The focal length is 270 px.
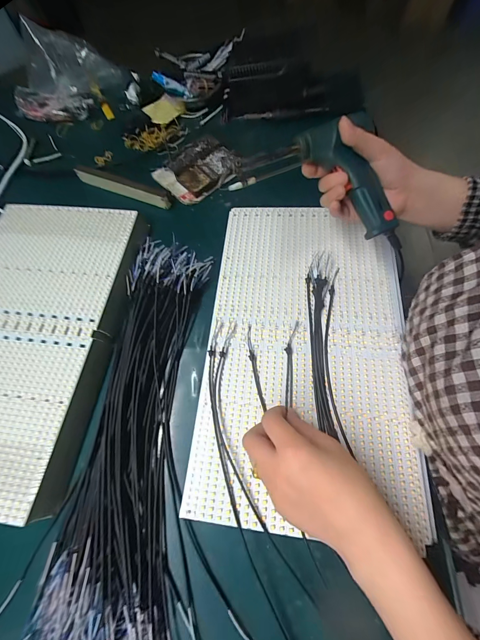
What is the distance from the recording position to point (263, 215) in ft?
1.423

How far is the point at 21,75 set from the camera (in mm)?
565

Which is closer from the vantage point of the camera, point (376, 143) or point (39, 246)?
point (376, 143)

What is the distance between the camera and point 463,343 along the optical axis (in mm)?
203

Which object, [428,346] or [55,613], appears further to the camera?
[55,613]

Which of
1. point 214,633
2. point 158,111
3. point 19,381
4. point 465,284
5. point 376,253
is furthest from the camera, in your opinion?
point 158,111

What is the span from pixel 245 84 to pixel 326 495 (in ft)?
2.169

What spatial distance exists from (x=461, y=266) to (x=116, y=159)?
60.7 centimetres

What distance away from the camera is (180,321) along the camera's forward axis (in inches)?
15.02

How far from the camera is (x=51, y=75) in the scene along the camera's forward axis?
57.0 centimetres

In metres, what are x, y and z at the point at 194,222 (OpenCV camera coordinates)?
(-0.079, -0.168, 0.465)

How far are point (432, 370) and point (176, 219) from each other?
0.433 m

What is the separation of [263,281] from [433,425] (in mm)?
250

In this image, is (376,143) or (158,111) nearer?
(376,143)

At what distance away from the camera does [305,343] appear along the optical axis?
0.342 metres

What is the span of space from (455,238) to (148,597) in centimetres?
52.3

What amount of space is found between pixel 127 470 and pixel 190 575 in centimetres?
12.2

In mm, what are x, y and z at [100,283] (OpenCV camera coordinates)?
(-198, -52, 383)

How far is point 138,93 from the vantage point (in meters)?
0.569

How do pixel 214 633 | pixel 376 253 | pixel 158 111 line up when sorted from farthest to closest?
pixel 158 111 > pixel 376 253 > pixel 214 633

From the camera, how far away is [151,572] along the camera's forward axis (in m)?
0.272

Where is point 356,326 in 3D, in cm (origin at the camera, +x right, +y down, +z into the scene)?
(14.9, 0.9, 34.5)

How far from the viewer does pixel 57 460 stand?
0.316m
